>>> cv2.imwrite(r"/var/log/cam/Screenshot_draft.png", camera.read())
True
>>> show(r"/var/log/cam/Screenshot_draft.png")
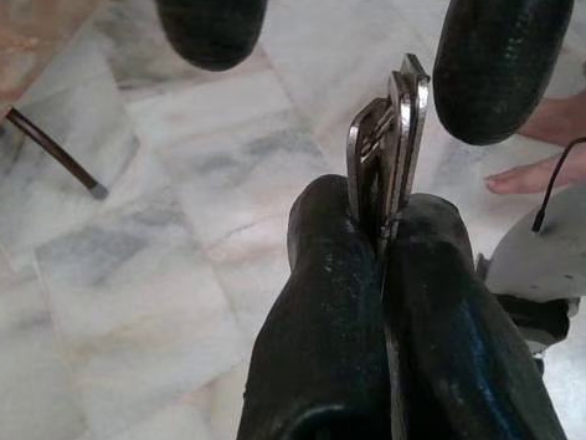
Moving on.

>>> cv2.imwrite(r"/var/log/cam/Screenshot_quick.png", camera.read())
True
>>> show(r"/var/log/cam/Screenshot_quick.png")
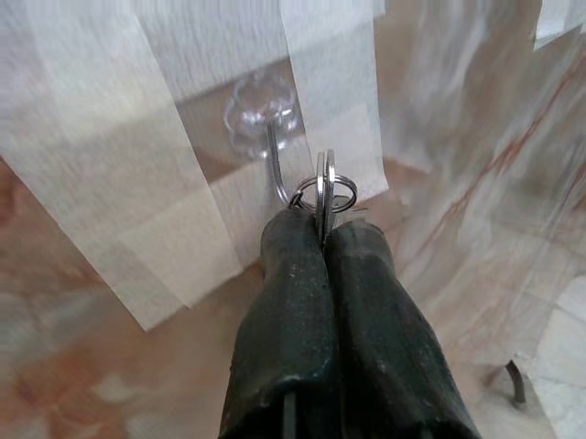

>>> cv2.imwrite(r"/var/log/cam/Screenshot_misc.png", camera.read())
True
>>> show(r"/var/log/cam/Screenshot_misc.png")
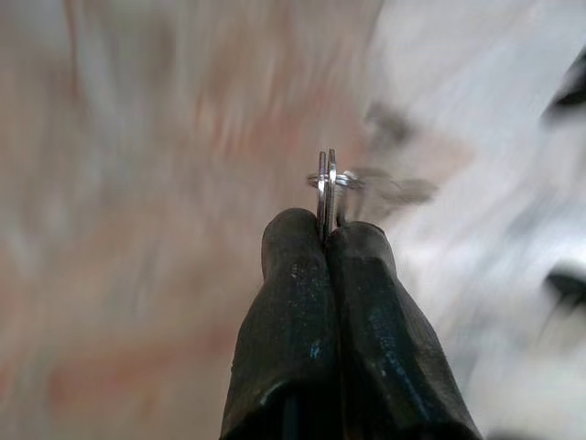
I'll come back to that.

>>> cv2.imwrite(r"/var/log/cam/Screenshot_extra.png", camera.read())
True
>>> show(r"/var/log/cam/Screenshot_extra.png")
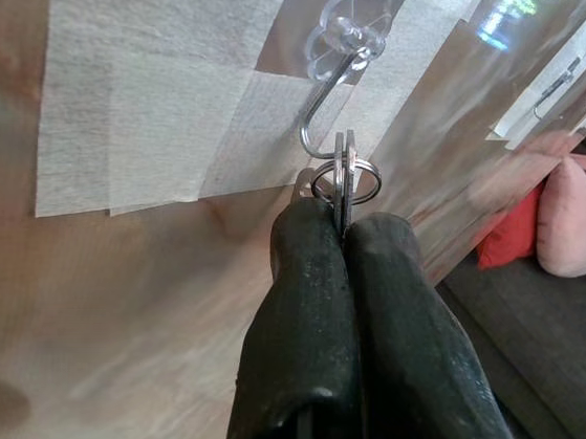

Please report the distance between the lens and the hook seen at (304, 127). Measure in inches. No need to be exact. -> 4 inches
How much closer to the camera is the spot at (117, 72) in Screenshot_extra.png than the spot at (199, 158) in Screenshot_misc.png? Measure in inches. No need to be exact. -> 9 inches
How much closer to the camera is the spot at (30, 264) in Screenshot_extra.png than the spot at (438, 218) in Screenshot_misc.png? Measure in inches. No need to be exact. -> 31 inches
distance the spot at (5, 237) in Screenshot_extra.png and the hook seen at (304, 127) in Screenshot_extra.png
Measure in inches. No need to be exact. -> 3 inches
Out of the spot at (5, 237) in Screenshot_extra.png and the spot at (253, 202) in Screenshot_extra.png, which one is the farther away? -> the spot at (253, 202) in Screenshot_extra.png
